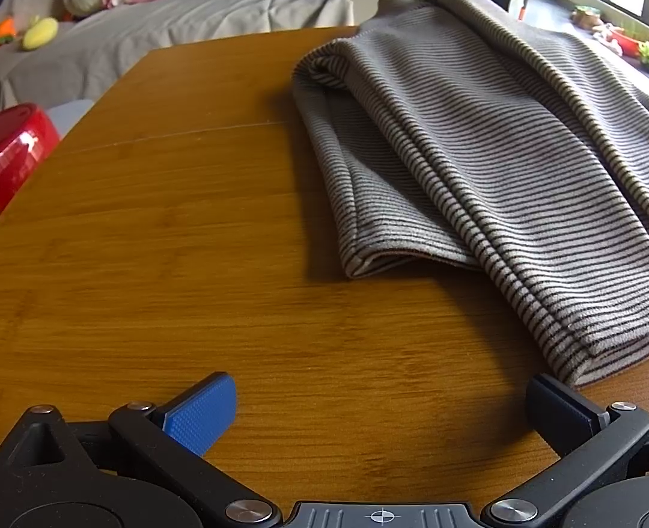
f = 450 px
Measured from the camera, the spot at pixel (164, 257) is 21.7 cm away.
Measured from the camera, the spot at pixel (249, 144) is 29.1 cm away.
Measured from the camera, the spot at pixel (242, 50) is 45.5 cm away.
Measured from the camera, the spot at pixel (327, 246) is 21.2 cm away.
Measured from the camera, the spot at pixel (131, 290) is 20.2 cm away.
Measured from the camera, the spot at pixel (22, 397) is 16.0 cm away.
